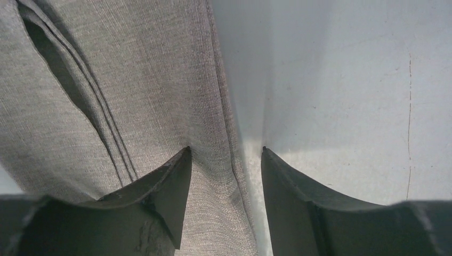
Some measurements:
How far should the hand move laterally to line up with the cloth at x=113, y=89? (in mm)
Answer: 69 millimetres left.
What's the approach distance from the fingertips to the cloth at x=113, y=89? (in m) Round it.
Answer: ~0.03 metres.
